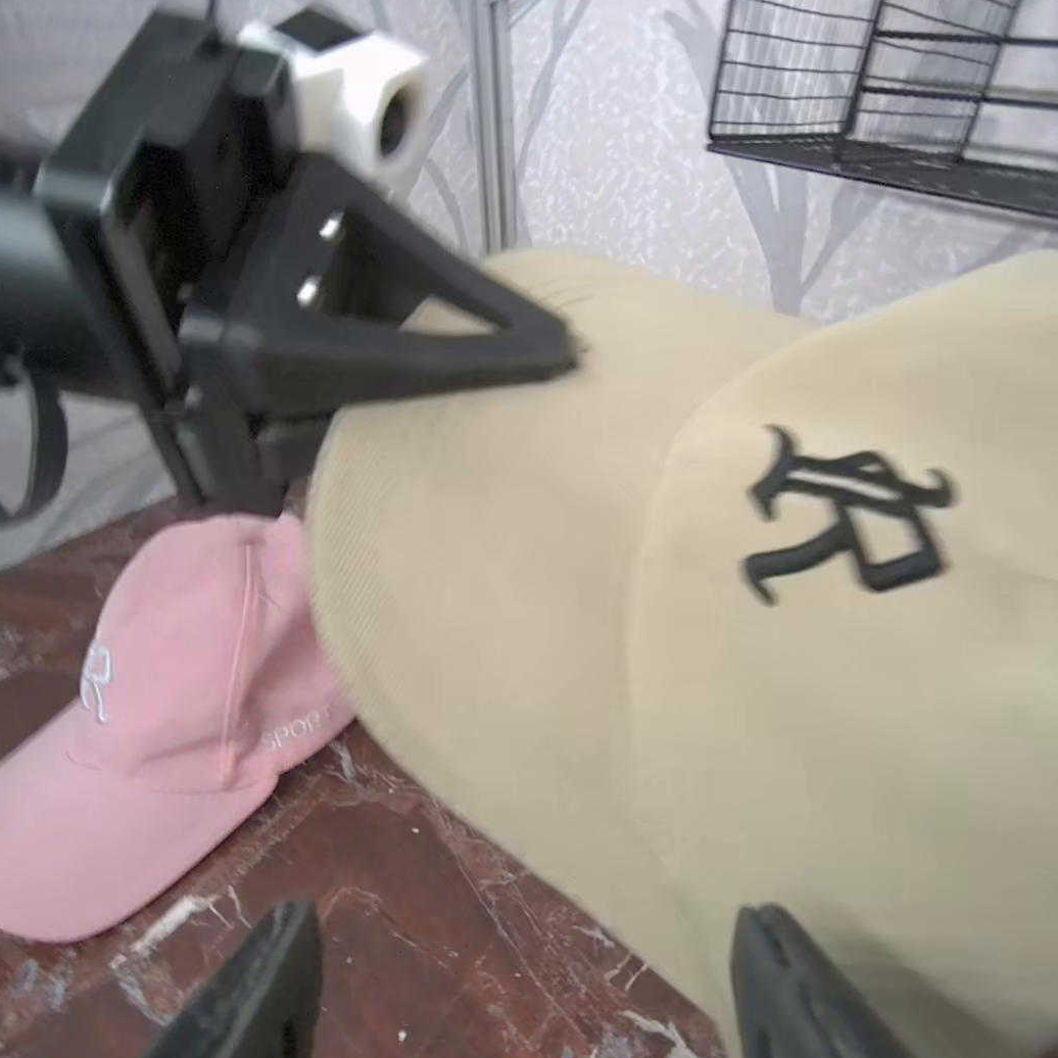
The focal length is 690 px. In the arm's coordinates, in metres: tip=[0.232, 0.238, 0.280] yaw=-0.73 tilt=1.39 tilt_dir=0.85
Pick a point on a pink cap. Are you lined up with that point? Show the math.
Pink cap: pixel (156, 749)
Where the gripper would land if it went straight down: below the image
Error right in the image ≈ -0.215 m
Error up in the image ≈ 0.191 m
Image right, in the arm's axes = (cos(yaw), sin(yaw)) = (cos(-0.73), sin(-0.73)) = (0.745, -0.667)
Image up, in the arm's axes = (-sin(yaw), cos(yaw)) = (0.667, 0.745)
Move = error right · image right + error up · image up = -0.215 · (0.745, -0.667) + 0.191 · (0.667, 0.745) = (-0.033, 0.286) m
New position = tip + move = (0.232, 0.238) + (-0.033, 0.286) = (0.199, 0.524) m
Distance to move = √((-0.033)² + 0.286²) = 0.288 m
Lined up (within 0.02 m)? 0.288 ≥ 0.02, so no
